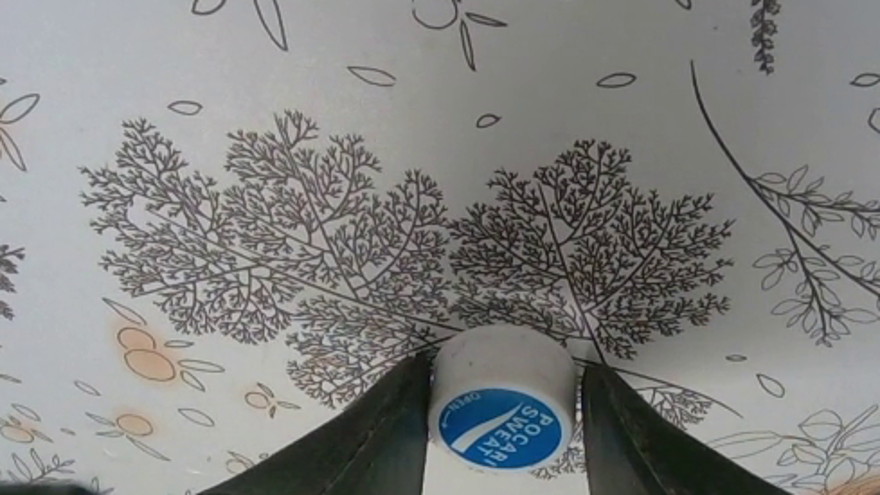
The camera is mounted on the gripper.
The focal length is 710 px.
**Width across the small whitish bottle cap near (x=502, y=398), please. Measure in mm. A rough figure will do.**
28

**Range to the small whitish bottle cap near (x=502, y=398), in mm? A rough figure will do.**
135

